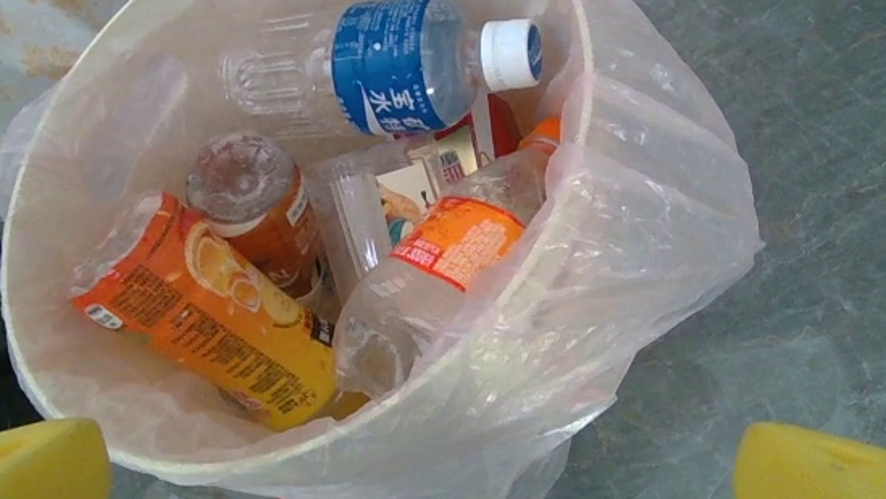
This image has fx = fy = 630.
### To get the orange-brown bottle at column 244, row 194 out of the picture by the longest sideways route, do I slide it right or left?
right

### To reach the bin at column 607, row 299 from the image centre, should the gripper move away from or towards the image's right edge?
towards

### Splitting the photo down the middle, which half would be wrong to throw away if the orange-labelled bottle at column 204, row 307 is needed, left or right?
left

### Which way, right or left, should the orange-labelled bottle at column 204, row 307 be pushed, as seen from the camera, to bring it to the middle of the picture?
right

